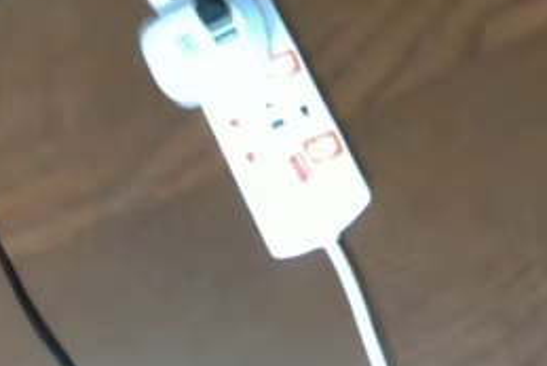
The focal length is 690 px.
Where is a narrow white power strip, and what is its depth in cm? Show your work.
Location: (222, 53)
Edge pixels: (263, 236), (363, 183)
Size in the image = √((363 - 263)² + (236 - 183)²) = 113 px
Real size ≈ 6.5 cm
Distance from the camera = focal length · real size / size in the image = 690 · 6.5 / 113 = 39.7 cm
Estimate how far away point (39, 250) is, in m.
0.429
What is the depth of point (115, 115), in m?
0.438
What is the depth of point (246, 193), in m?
0.391
